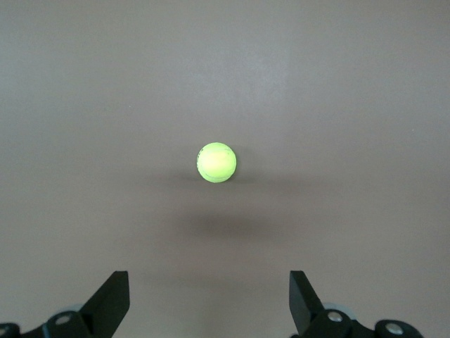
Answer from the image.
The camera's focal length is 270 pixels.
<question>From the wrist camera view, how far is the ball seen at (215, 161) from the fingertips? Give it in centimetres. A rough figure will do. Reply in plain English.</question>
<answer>I'd put it at 28 centimetres.</answer>
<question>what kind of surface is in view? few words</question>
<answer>plain, smooth grey surface</answer>
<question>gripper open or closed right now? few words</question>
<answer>open, fingers apart</answer>
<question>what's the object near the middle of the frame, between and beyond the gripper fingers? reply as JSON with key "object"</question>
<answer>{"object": "tennis ball"}</answer>
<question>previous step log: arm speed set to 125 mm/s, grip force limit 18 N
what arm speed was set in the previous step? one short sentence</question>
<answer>The arm speed was set to 125 mm/s.</answer>
